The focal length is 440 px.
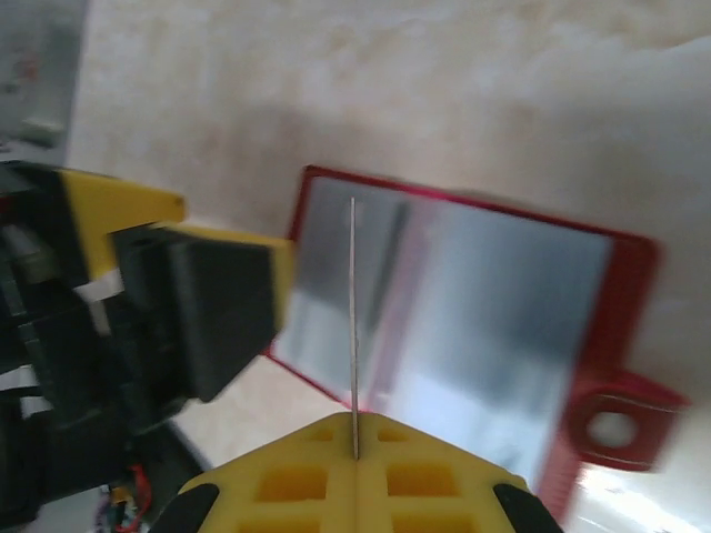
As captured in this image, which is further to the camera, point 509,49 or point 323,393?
point 323,393

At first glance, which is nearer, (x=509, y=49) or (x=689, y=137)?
(x=689, y=137)

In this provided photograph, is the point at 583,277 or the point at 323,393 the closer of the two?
the point at 583,277

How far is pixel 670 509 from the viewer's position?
0.13 metres

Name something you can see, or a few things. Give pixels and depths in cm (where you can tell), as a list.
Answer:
- credit card [353, 322]
- red wallet [489, 322]: 16.5 cm

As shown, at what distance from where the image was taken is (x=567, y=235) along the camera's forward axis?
0.15 m

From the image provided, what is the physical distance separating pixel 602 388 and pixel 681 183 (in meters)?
0.07

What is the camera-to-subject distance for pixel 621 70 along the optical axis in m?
0.14

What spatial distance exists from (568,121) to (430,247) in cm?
6.8

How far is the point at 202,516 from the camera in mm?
57

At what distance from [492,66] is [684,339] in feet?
0.38

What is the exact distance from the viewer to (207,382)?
0.14 meters

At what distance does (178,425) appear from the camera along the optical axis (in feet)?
1.01

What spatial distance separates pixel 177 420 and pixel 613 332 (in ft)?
0.93

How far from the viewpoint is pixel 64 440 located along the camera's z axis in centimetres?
29.1

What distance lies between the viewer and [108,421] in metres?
0.31

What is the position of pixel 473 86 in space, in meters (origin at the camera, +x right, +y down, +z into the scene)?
(0.047, -0.073, 0.172)

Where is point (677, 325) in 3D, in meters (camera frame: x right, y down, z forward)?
(0.096, 0.016, 0.129)
